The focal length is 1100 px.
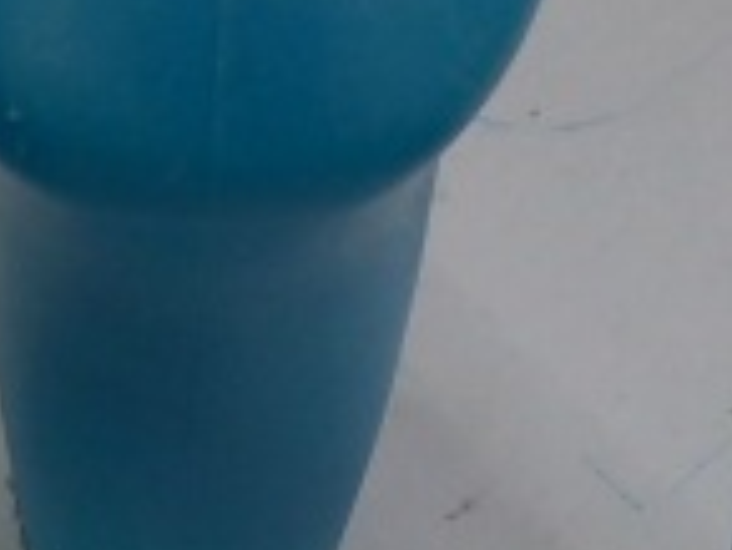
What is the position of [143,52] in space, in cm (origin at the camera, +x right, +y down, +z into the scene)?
(-1.4, -1.4, 6.6)

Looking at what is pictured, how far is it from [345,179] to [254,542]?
5.9 centimetres

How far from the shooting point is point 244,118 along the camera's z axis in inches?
2.66

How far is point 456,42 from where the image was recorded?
2.80 inches

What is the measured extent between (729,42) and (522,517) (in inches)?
6.16

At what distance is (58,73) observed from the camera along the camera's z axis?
2.61 inches

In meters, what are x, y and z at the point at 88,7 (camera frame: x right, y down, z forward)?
(-0.017, -0.016, 0.065)

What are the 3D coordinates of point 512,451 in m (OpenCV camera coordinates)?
(0.027, 0.035, 0.226)

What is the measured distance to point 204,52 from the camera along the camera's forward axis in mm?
66

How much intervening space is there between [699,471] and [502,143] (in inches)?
3.59

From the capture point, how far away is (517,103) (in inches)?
11.37

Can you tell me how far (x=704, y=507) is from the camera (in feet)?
0.741

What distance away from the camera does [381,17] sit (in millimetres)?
68

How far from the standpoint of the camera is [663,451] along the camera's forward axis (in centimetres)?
23.2

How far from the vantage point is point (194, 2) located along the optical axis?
2.56 inches

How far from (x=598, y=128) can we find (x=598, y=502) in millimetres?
103
